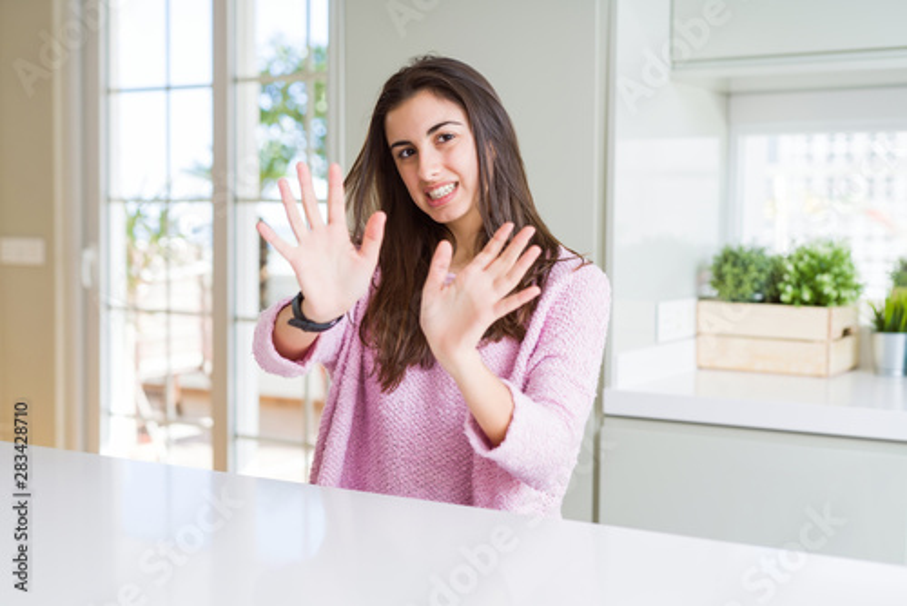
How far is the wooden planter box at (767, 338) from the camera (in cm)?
234.4
